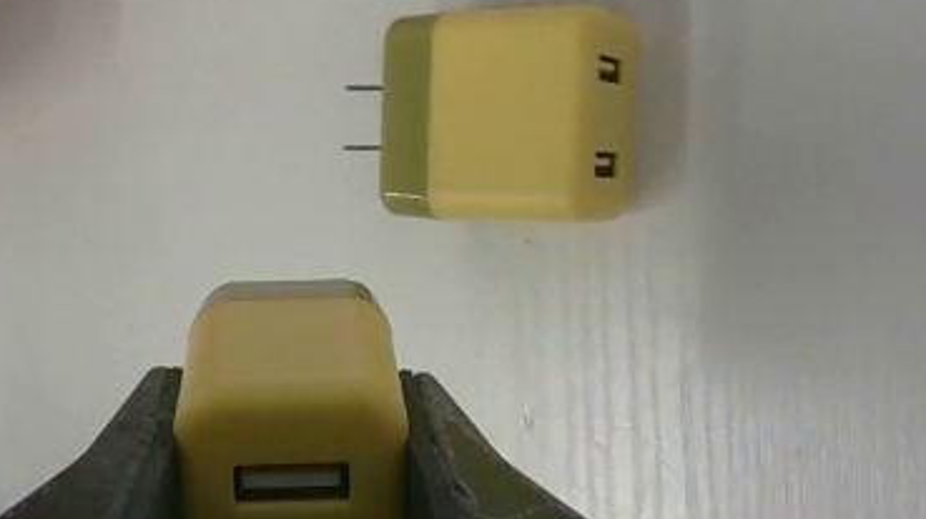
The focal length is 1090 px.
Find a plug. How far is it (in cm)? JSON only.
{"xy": [510, 86], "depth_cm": 20.0}
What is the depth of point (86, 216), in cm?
32.2
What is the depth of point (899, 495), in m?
0.187
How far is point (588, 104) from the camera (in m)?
0.195
